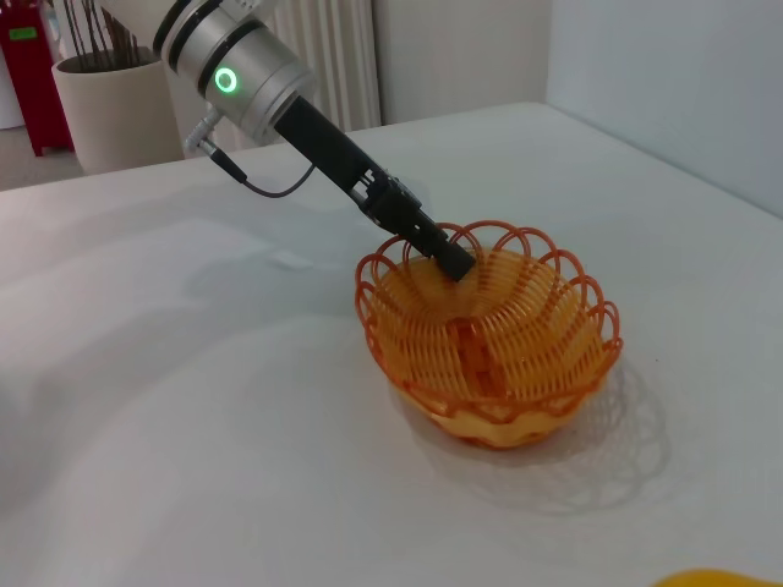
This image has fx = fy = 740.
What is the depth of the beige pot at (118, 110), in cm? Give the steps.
Real size ≈ 26.9 cm
Edge pixels: (68, 122), (169, 98)
Size in the image = sqrt((169 - 68)^2 + (122 - 98)^2) = 104 px
Distance from the camera = focal length * real size / size in the image = 740 * 26.9 / 104 = 191.4 cm
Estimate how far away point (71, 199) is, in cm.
65.7
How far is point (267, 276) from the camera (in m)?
0.507
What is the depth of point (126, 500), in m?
0.332
